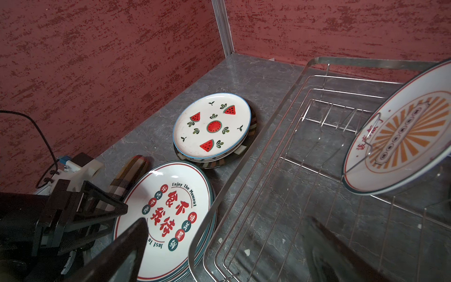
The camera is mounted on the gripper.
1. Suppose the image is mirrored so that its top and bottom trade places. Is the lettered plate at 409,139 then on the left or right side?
Right
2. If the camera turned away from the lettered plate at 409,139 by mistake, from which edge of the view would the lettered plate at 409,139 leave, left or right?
Right
